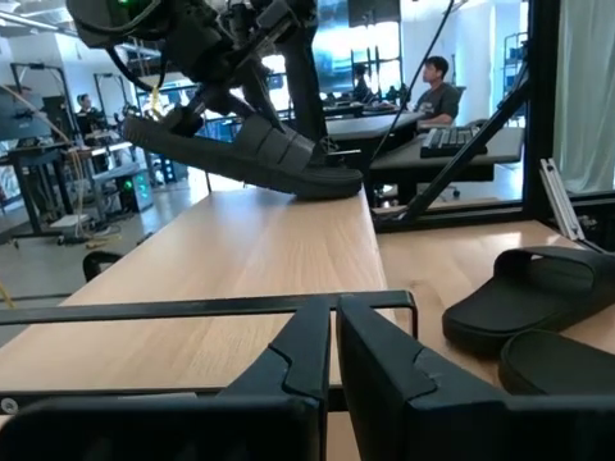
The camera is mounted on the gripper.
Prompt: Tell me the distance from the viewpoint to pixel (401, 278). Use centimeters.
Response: 57.5

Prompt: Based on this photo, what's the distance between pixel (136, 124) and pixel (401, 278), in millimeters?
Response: 384

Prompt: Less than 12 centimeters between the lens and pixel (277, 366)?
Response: yep

